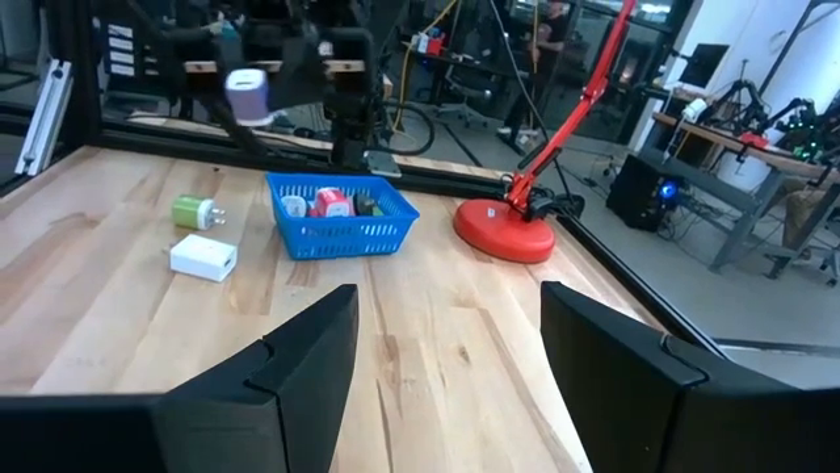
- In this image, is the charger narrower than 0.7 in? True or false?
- false
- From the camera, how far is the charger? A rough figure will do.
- Roughly 15 in from the viewpoint.
